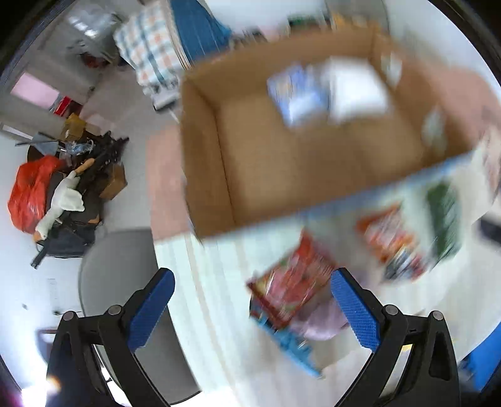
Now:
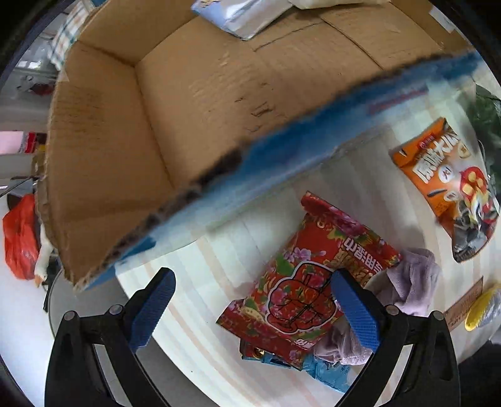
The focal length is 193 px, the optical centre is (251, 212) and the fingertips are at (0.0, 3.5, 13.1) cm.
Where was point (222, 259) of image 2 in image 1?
[248, 255]
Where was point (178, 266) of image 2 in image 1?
[216, 255]
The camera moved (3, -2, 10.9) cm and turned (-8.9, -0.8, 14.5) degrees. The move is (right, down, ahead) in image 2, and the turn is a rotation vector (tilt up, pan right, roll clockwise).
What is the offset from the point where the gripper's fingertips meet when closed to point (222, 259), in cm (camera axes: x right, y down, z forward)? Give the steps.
Match in image 1: (248, 255)
Lens distortion: small
Without the rotation = (248, 255) rotated by (8.9, 0.8, -14.5) degrees = (258, 224)
Parallax in x = 258 − 222 = 36 px
Pixels from centre = 258 − 251 = 7 px
Depth = (focal length × move right − pixels from centre × move ahead) / parallax = (193 × 3 − 7 × 10.9) / 36 = (579 − 76.3) / 36 = 502.7 / 36 = 14.0 cm
Right of the camera = (x − centre x) × depth / focal length = (222 − 251) × 14.0 / 193 = -2.1 cm
Down from the camera = (y − centre y) × depth / focal length = (259 − 212) × 14.0 / 193 = 3.4 cm
From the fingertips = (right, down, depth) − fingertips = (-2.1, 3.4, 14.0) − (0.0, 3.5, 13.1) = (-2.1, -0.1, 0.9) cm
If I closed now, would that point be between the fingertips? maybe
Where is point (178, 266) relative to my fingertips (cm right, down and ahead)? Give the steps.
Match in image 1: (216, 255)
Lens distortion: too large to triangulate
Depth ≈ 15.4 cm
Right of the camera ≈ -6.4 cm
Down from the camera ≈ 4.6 cm
From the fingertips = (right, down, depth) − fingertips = (-6.4, 4.6, 15.4) − (0.0, 3.5, 13.1) = (-6.4, 1.1, 2.3) cm
If I closed now, would that point be between the fingertips? no
